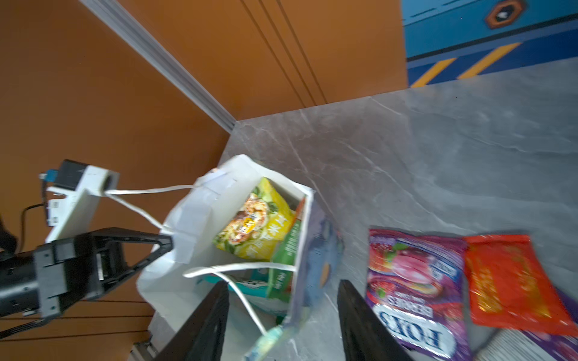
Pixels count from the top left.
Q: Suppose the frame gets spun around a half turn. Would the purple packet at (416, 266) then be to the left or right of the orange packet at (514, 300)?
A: Right
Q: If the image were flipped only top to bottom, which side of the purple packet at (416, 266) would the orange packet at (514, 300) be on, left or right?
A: Right
